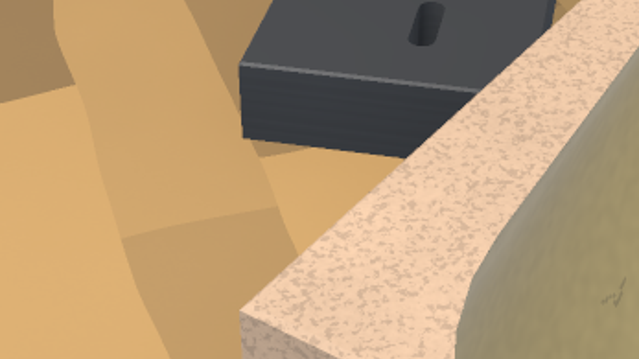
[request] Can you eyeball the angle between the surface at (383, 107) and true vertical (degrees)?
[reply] Roughly 0 degrees
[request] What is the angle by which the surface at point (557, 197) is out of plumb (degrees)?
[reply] Roughly 24 degrees
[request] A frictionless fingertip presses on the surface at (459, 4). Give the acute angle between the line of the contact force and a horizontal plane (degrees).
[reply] Roughly 90 degrees
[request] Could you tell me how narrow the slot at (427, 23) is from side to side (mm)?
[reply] Roughly 5 millimetres
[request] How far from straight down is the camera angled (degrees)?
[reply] Roughly 53 degrees
